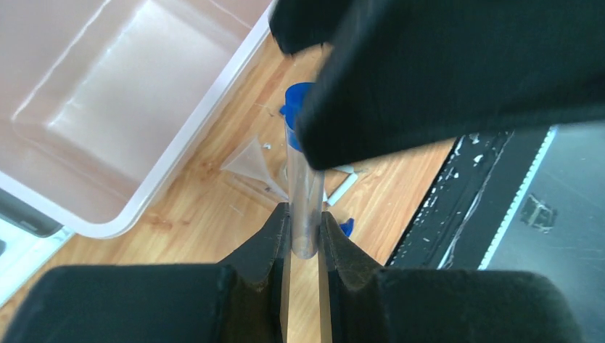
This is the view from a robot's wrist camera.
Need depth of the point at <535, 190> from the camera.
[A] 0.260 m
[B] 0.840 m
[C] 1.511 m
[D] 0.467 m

D

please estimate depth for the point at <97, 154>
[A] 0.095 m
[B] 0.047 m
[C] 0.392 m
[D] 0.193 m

C

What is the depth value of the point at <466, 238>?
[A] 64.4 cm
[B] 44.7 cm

B

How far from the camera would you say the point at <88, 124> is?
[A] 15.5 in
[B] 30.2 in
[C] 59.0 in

A

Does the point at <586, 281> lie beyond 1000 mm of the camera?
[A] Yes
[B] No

B

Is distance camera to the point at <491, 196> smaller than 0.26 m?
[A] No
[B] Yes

A

